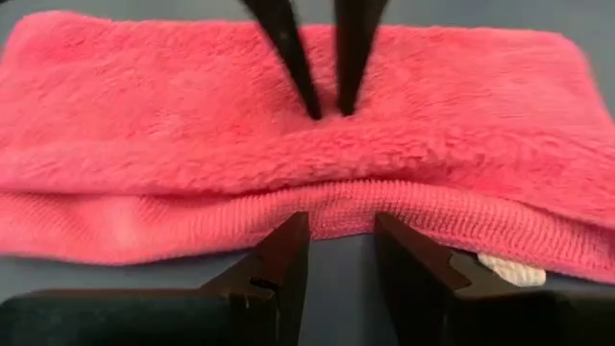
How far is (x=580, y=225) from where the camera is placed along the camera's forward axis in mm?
104

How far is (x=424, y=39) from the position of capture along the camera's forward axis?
5.84 inches

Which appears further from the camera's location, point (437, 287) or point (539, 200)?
point (539, 200)

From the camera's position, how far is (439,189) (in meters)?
0.11

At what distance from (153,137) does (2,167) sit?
5.1cm

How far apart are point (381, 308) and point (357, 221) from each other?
29 mm

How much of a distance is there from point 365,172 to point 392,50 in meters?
0.07

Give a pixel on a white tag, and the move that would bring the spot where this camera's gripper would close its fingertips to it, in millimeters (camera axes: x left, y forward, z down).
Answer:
[510,270], offset (-57, -7, 14)

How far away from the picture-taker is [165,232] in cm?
10.8

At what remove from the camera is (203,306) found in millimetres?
34

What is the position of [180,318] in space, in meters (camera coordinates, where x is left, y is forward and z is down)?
(0.014, 0.034, 0.016)

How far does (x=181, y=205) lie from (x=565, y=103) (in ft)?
0.52

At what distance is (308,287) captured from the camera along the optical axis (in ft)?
0.35

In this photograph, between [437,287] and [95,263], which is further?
[95,263]

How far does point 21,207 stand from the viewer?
0.11m

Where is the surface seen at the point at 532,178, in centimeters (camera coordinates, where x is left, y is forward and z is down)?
(-8.0, 11.0, 0.2)

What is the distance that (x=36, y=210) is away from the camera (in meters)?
0.11
